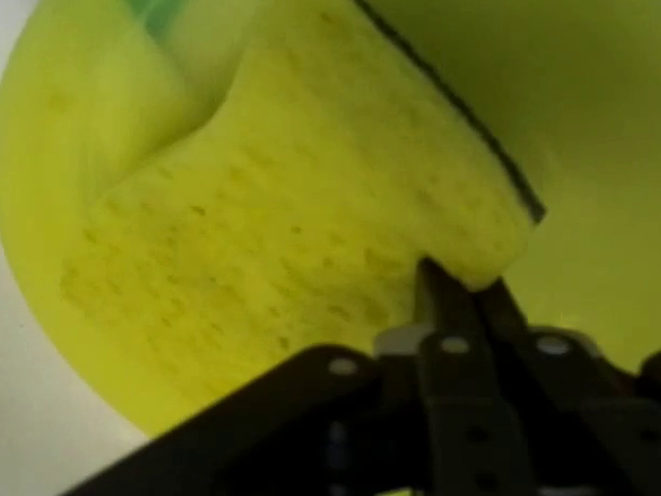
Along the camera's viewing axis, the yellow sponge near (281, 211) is 16.5 centimetres out.
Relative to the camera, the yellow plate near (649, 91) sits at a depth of 17.7 centimetres.
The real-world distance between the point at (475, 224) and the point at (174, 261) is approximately 6.7 centimetres.
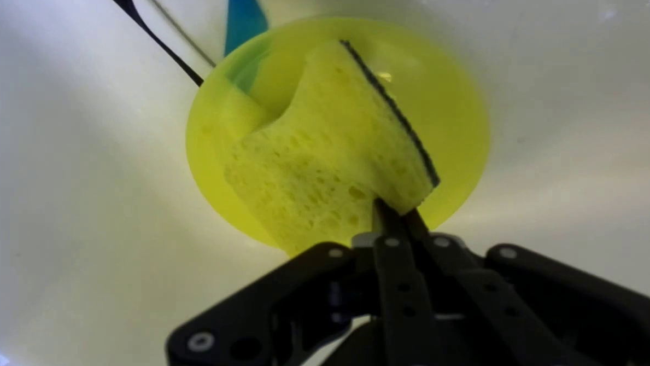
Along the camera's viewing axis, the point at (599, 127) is 25.3 centimetres out.
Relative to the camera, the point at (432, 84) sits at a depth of 23.8 centimetres.
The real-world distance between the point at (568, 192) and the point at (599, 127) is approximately 5.6 centimetres.
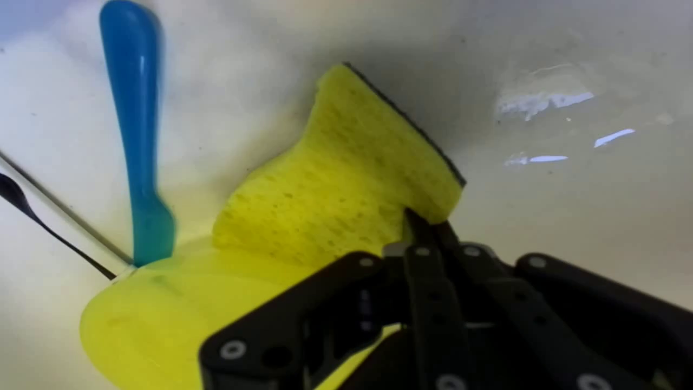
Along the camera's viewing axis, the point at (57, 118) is 19.0 centimetres out.
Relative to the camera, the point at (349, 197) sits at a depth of 17.5 centimetres.
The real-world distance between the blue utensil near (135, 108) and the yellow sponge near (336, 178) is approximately 9.9 centimetres.
